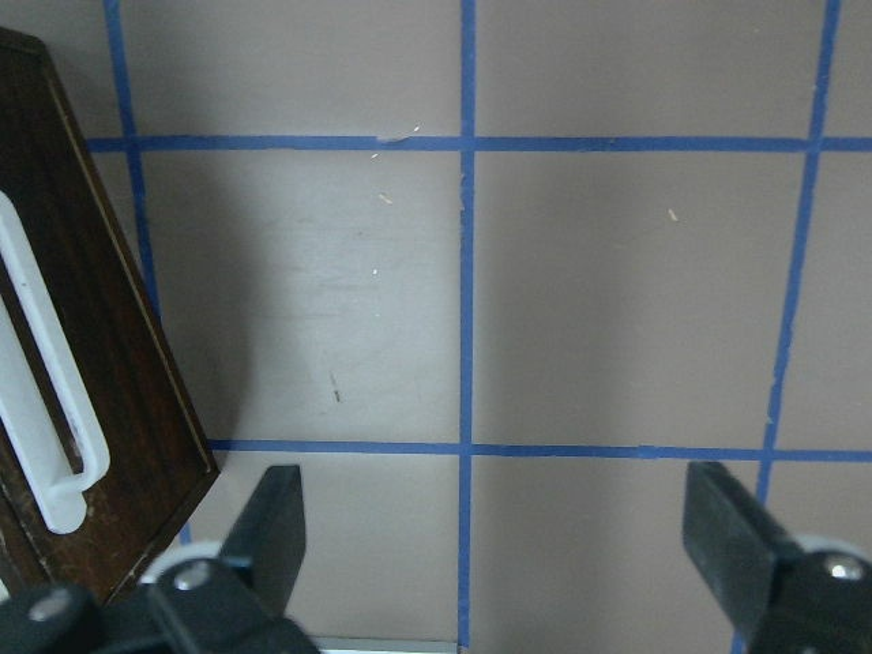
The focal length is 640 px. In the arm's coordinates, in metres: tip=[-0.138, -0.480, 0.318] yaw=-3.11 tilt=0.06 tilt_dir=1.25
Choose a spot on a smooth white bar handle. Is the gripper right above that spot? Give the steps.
Smooth white bar handle: at (59, 489)
Going straight down, the gripper lands at: (481, 263)
Offset right in the image: about -0.223 m
Offset up in the image: about -0.088 m
Image right, in the arm's axes = (cos(yaw), sin(yaw)) = (cos(-3.11), sin(-3.11)) = (-1.000, -0.032)
Image up, in the arm's axes = (-sin(yaw), cos(yaw)) = (0.032, -1.000)
Move = offset right * image right + offset up * image up = -0.223 * (-1.000, -0.032) + (-0.088) * (0.032, -1.000) = (0.220, 0.095) m
Goal = tip + move = (-0.138, -0.480) + (0.220, 0.095) = (0.082, -0.385) m
Distance to move = sqrt(0.220^2 + 0.095^2) = 0.240 m
Lined up (within 0.02 m)? 0.240 >= 0.02, so no
